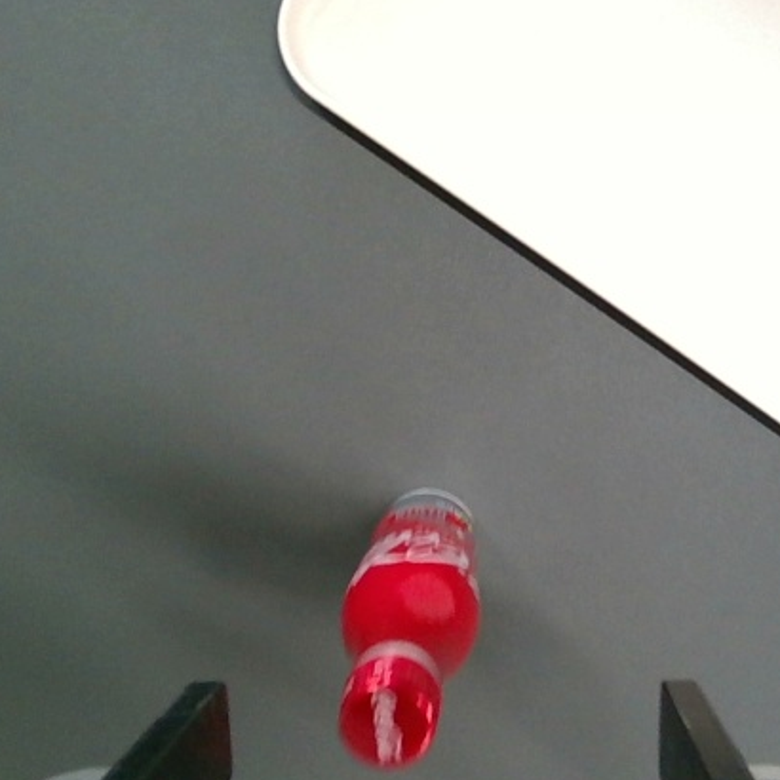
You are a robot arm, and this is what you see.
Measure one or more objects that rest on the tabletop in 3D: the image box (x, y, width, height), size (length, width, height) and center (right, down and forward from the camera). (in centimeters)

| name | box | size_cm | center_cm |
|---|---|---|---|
| red bottle | [339, 489, 140, 280] | [4.4, 3.4, 17.9] | [1.0, 7.2, 27.2] |

